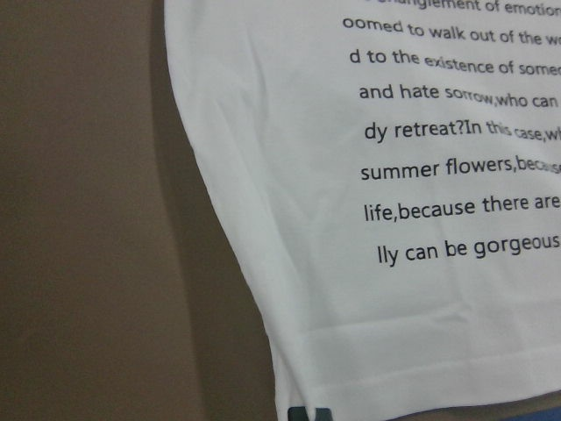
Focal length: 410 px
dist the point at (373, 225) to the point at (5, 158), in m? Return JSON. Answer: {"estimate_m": 0.182}
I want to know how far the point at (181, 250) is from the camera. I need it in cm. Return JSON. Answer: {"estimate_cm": 19.6}
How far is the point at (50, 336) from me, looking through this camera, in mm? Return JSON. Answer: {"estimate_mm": 177}
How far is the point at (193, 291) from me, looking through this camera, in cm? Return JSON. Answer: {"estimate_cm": 19.3}
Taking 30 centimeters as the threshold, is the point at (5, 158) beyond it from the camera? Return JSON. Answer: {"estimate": false}
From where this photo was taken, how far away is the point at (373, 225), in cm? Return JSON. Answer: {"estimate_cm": 21.7}
